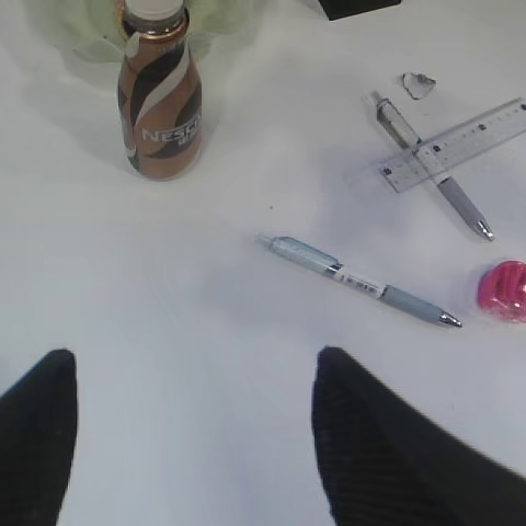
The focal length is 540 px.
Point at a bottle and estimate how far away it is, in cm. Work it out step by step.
Pixel: (158, 81)
Edges: (117, 89), (201, 89)
Apparent size = 201 − 117 = 84 px
Actual size ≈ 5.3 cm
Depth = focal length × actual size ÷ apparent size = 540 × 5.3 ÷ 84 = 34.1 cm
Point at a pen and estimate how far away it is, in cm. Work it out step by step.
Pixel: (289, 249)
Edges: (261, 235), (460, 327)
Apparent size = √((460 − 261)² + (327 − 235)²) = 219 px
Actual size ≈ 14.6 cm
Depth = focal length × actual size ÷ apparent size = 540 × 14.6 ÷ 219 = 36.0 cm
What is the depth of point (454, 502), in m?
0.065
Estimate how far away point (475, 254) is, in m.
0.391
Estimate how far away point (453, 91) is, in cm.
45.0
